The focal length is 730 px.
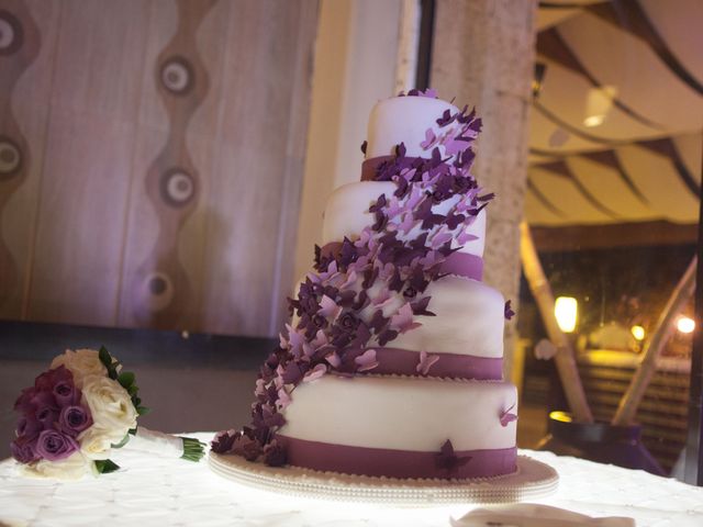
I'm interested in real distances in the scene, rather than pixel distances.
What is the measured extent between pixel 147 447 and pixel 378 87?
2288 millimetres

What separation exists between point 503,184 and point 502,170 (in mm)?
64

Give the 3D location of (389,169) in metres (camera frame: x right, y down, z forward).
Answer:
(0.07, -0.19, 1.43)

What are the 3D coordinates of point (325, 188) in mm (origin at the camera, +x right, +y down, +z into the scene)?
(-110, -321, 3098)

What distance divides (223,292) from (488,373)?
1.60m

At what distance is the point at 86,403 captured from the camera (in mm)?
1181

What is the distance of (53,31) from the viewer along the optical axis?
2.44 meters

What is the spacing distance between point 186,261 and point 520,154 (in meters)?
1.52

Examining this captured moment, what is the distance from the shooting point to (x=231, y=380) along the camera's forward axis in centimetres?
255

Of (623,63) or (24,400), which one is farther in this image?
(623,63)

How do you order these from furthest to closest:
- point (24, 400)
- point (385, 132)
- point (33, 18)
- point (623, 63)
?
1. point (623, 63)
2. point (33, 18)
3. point (385, 132)
4. point (24, 400)

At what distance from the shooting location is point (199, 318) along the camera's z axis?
2.77 meters

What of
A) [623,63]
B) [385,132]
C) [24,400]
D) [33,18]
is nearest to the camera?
[24,400]

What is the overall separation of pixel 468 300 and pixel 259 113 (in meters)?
1.79

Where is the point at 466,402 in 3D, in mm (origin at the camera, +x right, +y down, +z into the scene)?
(202, 244, 1274)

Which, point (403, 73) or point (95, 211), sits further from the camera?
point (403, 73)

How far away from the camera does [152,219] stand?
2637mm

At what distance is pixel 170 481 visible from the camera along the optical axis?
4.18ft

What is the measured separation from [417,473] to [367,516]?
0.16 m

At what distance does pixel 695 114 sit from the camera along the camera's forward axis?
2586 mm

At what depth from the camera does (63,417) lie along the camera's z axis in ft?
3.79

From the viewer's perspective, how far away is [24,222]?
7.84 ft
